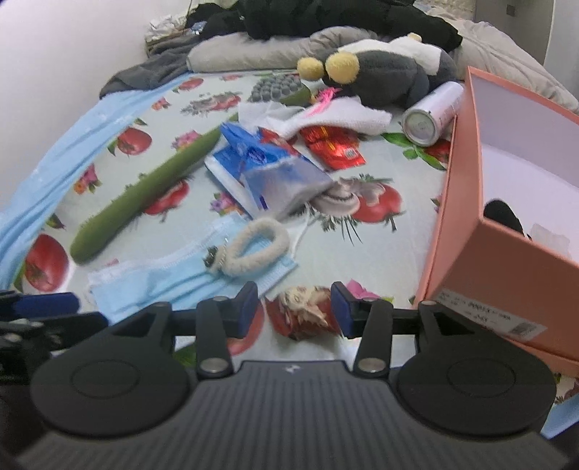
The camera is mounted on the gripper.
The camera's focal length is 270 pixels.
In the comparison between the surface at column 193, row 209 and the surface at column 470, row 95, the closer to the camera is the surface at column 470, row 95.
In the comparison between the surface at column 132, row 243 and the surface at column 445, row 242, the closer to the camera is the surface at column 445, row 242.
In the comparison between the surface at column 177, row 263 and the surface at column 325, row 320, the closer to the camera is the surface at column 325, row 320.
